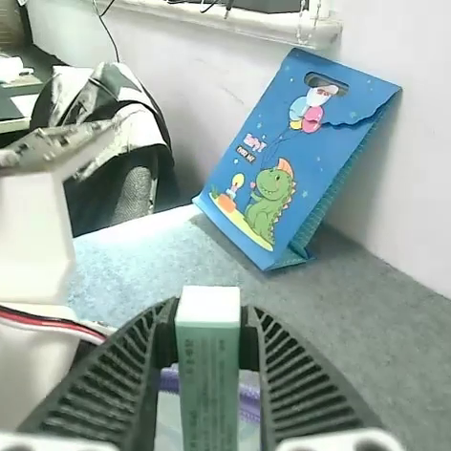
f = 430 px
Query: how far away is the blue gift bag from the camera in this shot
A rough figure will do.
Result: 539 millimeters
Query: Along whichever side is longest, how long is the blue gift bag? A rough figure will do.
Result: 254 millimeters
